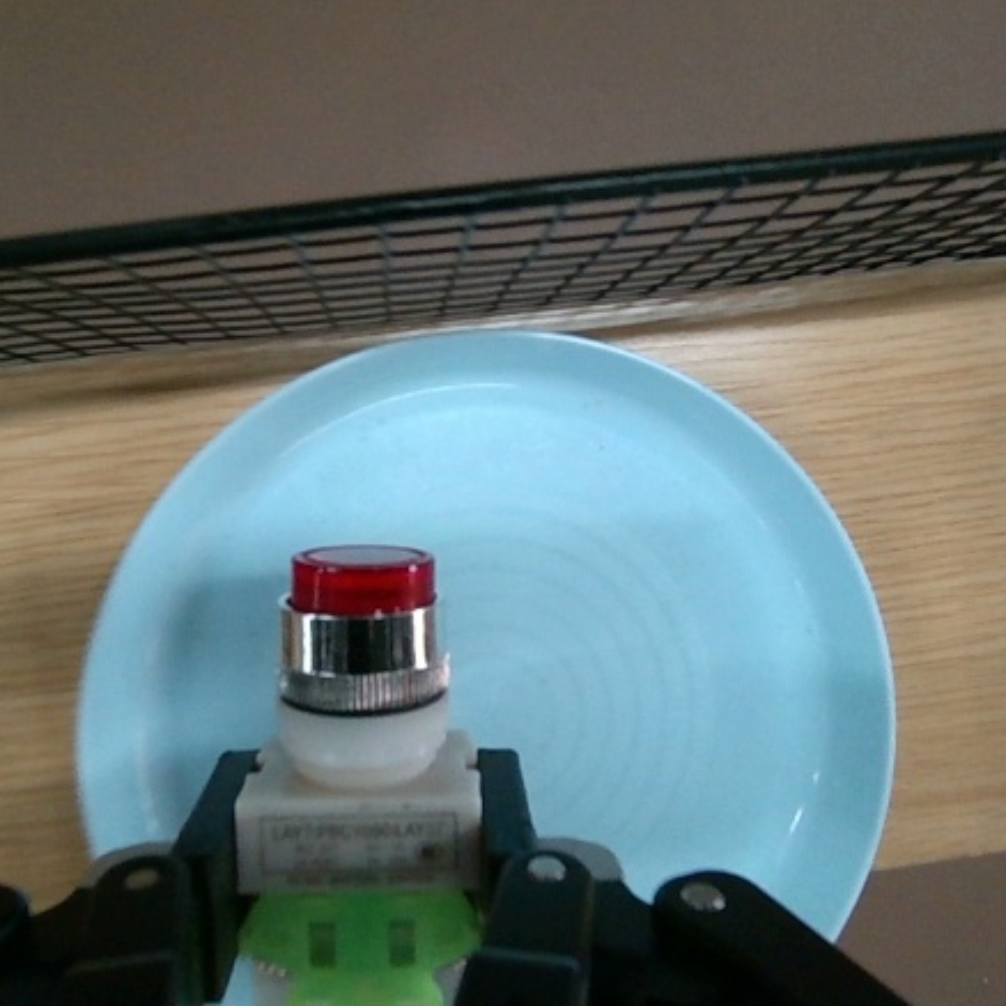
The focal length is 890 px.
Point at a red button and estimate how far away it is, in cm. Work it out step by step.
Location: (334, 579)
Edges: (292, 579), (432, 579)
Size in the image = 432 − 292 = 140 px
Physical size ≈ 2.3 cm
Depth = focal length × physical size / size in the image = 890 × 2.3 / 140 = 14.6 cm
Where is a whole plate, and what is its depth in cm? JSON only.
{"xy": [664, 628], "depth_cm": 22.3}
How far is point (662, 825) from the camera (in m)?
0.22
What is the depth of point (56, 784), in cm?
23.8
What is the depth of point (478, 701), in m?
0.22
